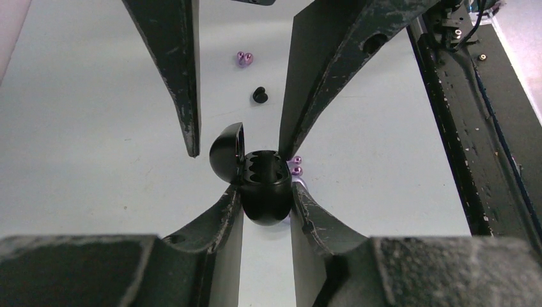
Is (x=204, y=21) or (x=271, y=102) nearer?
(x=271, y=102)

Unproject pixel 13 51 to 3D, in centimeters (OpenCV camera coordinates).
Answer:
(-47.1, -18.5, 49.5)

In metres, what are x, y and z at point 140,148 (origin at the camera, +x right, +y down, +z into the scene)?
(-0.198, -0.009, 0.411)

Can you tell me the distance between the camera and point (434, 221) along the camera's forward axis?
35.4 cm

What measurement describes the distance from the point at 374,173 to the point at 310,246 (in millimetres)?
337

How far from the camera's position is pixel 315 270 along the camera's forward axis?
0.201 ft

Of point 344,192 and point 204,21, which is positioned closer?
point 344,192

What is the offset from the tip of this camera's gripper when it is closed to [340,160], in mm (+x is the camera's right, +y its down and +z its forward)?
(97, -9, 241)

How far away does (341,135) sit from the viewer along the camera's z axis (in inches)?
15.93

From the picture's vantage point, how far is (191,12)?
0.083 metres

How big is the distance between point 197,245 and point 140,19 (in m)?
0.068

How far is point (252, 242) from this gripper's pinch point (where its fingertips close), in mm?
227

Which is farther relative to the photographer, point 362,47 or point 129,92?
point 129,92

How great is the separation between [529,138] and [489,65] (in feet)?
0.420

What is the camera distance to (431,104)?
16.81 inches

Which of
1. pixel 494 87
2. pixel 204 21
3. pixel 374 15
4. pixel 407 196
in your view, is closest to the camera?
pixel 374 15

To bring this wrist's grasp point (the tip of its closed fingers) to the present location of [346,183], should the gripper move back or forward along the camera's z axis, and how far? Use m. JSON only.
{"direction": "forward", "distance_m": 0.228}

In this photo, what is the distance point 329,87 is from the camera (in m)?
0.111

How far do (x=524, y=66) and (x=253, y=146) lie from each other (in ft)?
1.456

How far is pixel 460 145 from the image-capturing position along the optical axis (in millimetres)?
387

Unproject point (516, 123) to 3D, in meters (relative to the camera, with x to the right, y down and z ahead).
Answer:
(0.349, -0.043, 0.391)

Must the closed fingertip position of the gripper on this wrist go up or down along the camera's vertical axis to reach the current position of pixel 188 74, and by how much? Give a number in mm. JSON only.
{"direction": "up", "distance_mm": 48}

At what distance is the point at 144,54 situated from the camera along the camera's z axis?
479mm

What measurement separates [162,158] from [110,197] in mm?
87

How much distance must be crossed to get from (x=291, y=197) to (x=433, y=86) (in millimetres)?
417

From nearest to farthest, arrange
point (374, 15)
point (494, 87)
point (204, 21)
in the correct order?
1. point (374, 15)
2. point (494, 87)
3. point (204, 21)

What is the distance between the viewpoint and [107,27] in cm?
50.6
